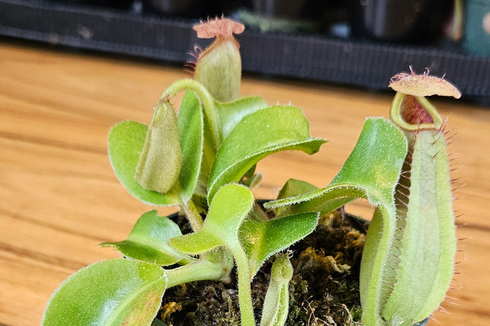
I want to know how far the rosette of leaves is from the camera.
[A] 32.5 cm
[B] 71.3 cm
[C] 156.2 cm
A
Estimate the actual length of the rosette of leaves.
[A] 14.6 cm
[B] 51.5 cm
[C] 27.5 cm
A
